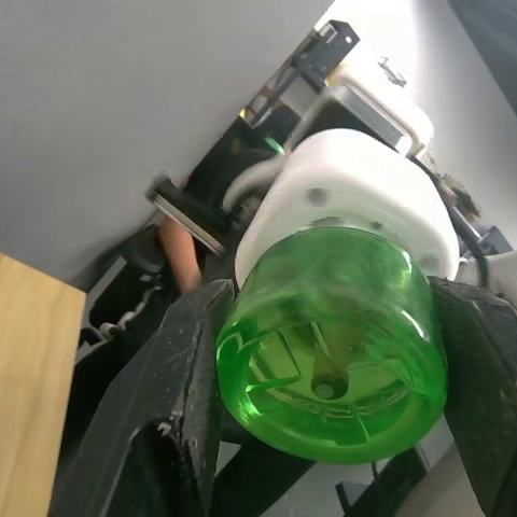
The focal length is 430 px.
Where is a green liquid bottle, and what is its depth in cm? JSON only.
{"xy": [333, 368], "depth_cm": 7.8}
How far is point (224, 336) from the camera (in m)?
0.078
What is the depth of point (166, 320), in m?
0.077
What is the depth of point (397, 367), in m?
0.075
